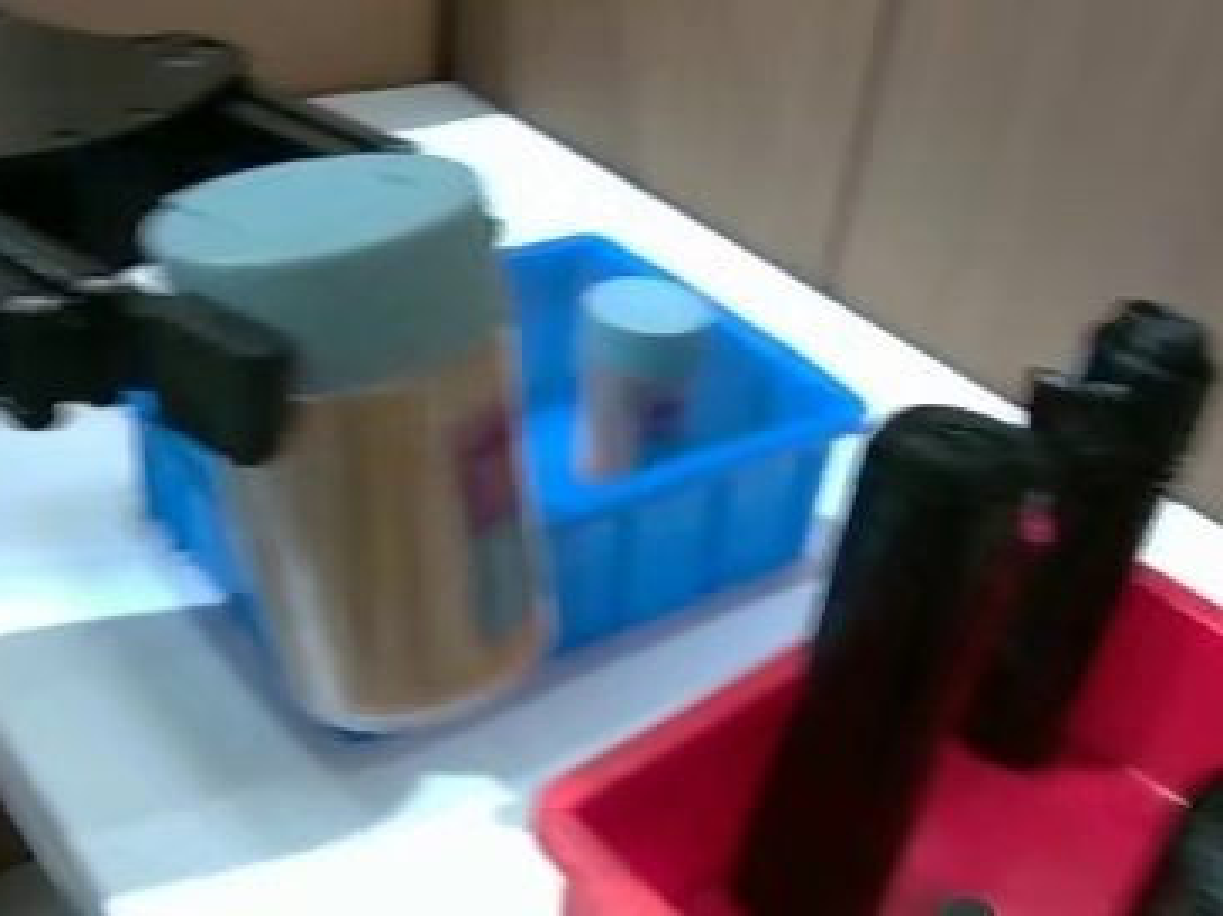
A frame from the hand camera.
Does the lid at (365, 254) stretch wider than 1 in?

Yes

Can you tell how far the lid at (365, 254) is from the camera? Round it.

7 in

